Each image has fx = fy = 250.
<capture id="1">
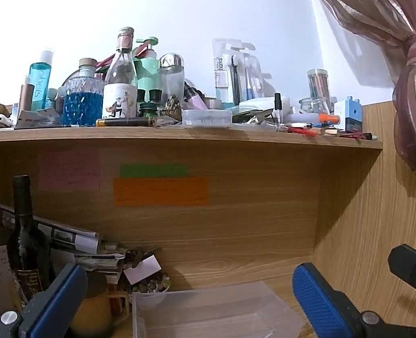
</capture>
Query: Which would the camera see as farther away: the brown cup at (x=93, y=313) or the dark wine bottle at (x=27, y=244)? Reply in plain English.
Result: The more distant is the brown cup.
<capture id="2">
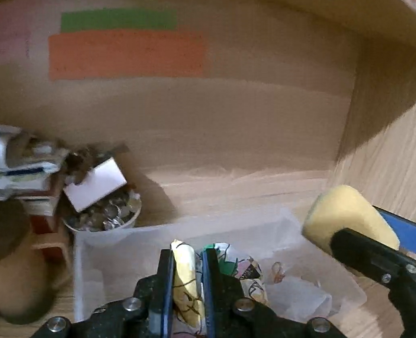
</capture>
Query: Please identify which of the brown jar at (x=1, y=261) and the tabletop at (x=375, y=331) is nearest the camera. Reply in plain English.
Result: Closer: the brown jar
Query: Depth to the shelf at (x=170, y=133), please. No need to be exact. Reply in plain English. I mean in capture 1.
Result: Around 0.31 m.
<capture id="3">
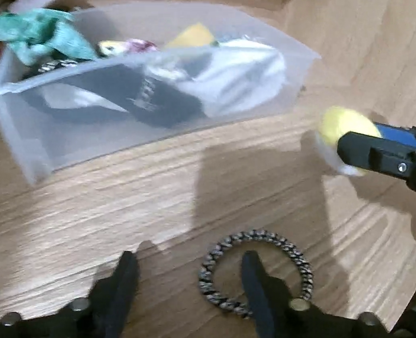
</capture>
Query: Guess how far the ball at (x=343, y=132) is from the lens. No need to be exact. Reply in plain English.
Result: Looks like 0.13 m.
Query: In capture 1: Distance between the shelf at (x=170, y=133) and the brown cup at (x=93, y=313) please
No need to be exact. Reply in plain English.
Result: Roughly 0.30 m.
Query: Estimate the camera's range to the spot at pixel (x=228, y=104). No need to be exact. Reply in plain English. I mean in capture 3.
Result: 0.20 m from the camera.
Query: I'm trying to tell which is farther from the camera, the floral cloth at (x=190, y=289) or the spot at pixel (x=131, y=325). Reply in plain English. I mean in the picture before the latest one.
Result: The floral cloth at (x=190, y=289), it's more distant.
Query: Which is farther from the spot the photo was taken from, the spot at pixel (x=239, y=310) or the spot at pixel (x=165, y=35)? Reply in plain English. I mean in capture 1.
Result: The spot at pixel (x=165, y=35) is more distant.
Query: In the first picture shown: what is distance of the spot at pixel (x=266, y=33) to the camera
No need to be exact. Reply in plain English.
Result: It's about 0.59 m away.
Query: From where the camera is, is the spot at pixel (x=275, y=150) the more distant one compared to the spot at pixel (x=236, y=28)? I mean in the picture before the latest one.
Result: Yes
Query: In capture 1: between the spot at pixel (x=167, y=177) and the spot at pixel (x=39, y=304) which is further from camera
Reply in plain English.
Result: The spot at pixel (x=167, y=177) lies farther out.
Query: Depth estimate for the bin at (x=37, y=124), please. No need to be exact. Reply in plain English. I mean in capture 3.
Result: Close to 0.11 m.
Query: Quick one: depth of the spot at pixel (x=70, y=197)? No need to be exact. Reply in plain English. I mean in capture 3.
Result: About 0.14 m.
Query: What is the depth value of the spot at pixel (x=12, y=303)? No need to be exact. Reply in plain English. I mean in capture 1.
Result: Estimated at 0.29 m.
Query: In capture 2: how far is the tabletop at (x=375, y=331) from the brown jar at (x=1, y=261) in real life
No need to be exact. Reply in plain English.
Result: Roughly 0.41 m in a straight line.
